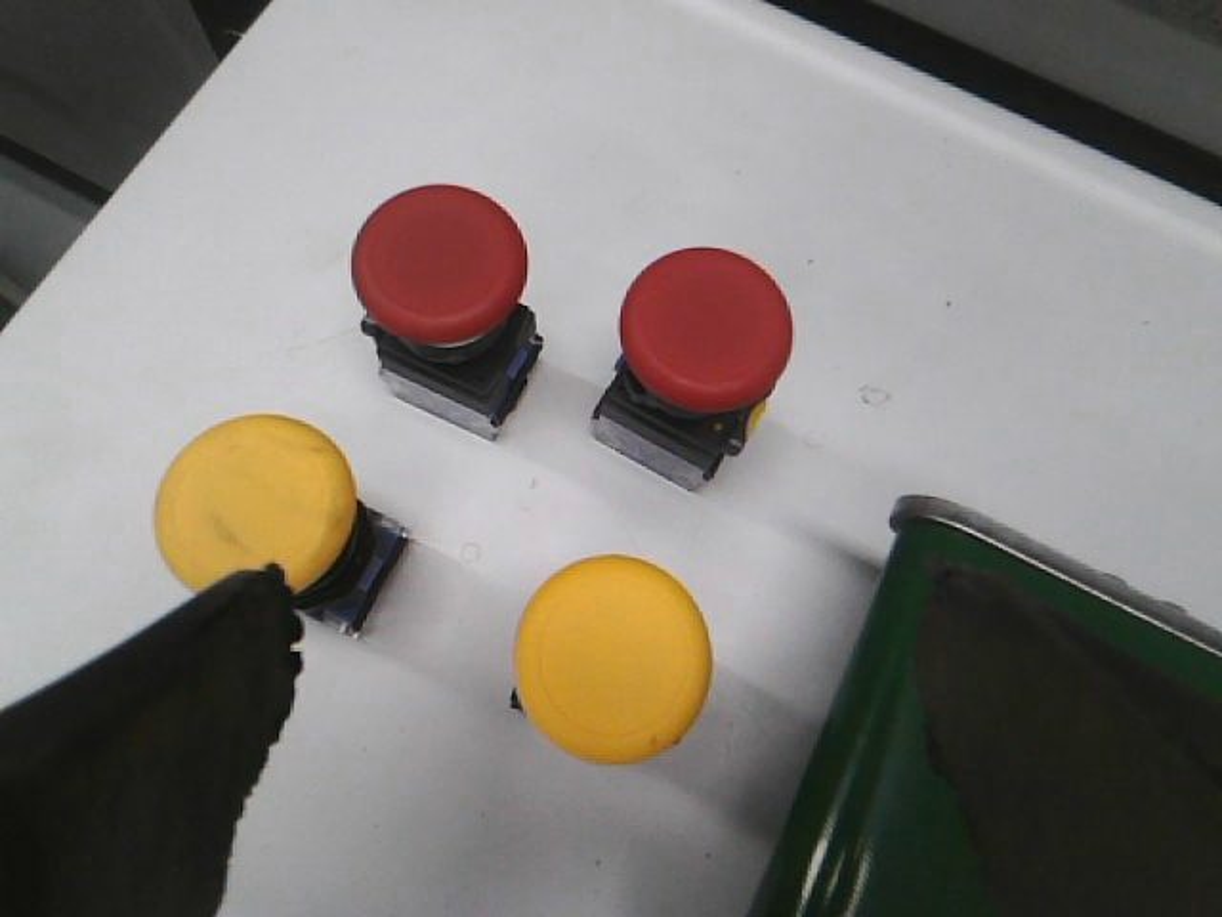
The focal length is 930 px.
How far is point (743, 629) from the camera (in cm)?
25.5
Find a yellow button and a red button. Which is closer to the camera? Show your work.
Yellow button: at (613, 635), depth: about 18.0 cm
Red button: at (440, 253), depth: about 20.4 cm
Comparison: 18.0 < 20.4
Closer to the camera: yellow button
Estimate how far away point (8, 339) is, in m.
0.267
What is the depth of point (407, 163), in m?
0.295
